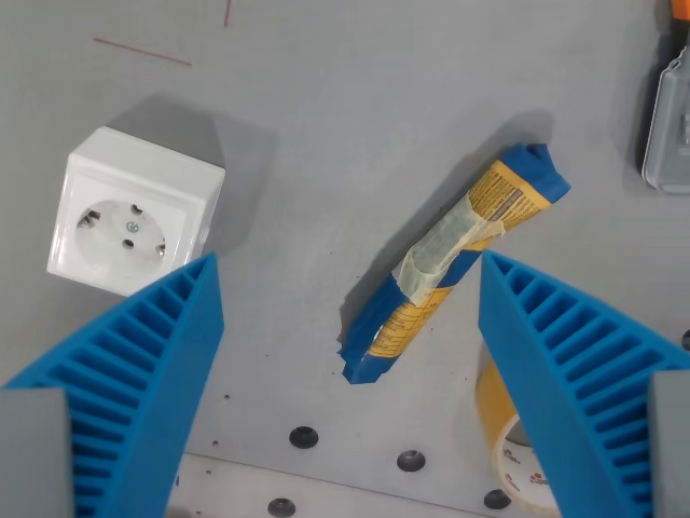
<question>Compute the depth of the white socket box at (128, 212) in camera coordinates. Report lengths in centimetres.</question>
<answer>roughly 30.7 centimetres</answer>
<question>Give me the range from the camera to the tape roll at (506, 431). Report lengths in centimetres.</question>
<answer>roughly 34.7 centimetres</answer>
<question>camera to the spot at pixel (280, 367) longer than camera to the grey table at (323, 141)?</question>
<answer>yep</answer>
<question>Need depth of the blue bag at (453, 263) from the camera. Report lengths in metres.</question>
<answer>roughly 0.324 metres</answer>
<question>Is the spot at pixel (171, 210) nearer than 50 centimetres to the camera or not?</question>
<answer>yep</answer>
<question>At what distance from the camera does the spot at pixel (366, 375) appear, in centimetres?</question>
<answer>roughly 35.2 centimetres</answer>
